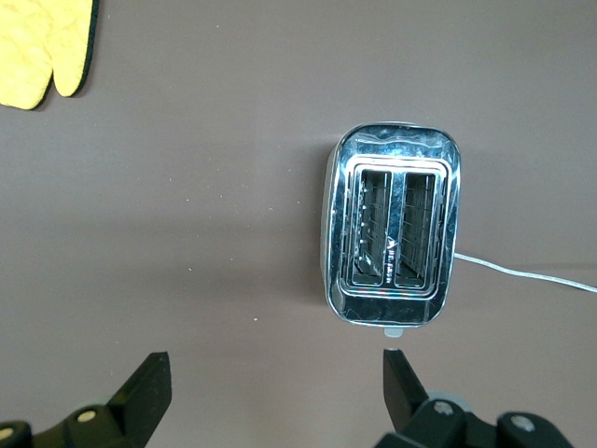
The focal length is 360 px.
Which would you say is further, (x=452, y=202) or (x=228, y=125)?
(x=228, y=125)

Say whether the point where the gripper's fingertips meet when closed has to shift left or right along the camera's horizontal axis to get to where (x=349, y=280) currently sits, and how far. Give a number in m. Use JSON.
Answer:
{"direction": "right", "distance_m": 0.070}

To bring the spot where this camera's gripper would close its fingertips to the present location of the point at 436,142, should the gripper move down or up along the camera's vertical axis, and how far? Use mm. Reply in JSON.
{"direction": "up", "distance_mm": 156}

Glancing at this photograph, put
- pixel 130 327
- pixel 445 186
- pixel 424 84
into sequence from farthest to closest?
pixel 130 327 > pixel 424 84 > pixel 445 186

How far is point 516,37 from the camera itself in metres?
0.572

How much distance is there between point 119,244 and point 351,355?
448 mm

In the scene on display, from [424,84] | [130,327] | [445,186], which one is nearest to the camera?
[445,186]

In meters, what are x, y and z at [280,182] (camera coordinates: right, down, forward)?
(-0.034, -0.072, 0.604)

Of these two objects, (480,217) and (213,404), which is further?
(213,404)

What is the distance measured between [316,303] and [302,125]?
0.996 ft

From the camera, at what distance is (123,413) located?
113 millimetres

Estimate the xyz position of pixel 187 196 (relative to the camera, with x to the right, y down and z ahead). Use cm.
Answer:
(-19.2, -4.9, 60.8)

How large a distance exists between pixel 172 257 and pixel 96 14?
40.6cm

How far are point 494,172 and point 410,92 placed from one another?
193mm

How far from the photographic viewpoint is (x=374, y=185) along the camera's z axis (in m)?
0.507

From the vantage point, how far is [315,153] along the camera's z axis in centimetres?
59.8

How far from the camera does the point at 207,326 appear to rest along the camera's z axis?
0.636m

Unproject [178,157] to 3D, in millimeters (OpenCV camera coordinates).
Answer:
(-204, -114, 600)

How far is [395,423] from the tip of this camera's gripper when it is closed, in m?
0.057

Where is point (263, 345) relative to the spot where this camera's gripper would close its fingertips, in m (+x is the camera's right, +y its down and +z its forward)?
(-0.055, 0.154, 0.476)

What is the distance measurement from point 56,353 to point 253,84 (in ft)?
1.930

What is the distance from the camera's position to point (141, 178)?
1.983ft

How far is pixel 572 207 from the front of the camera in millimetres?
603

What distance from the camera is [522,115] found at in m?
0.586

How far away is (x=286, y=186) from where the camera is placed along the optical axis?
23.81 inches

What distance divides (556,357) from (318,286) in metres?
0.443
